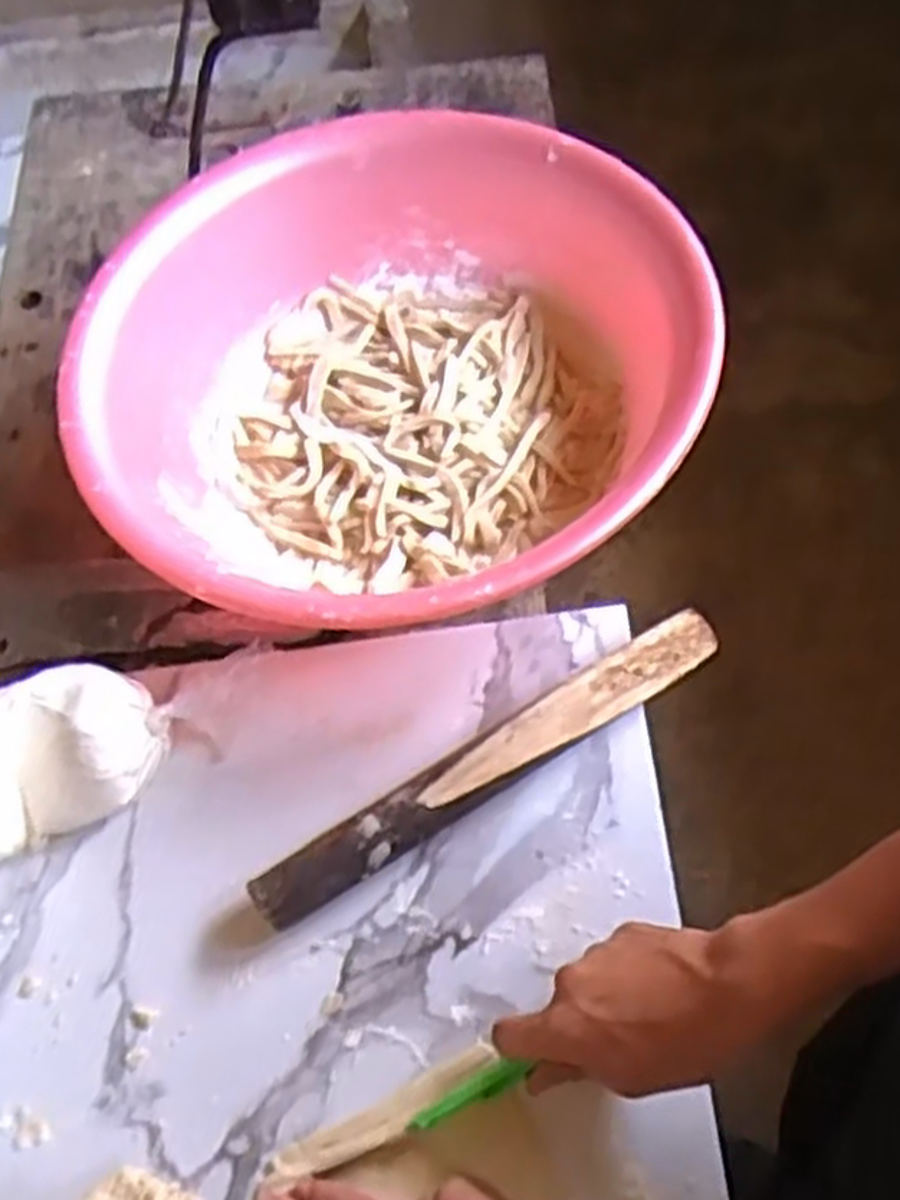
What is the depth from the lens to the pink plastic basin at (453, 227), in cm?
73.1
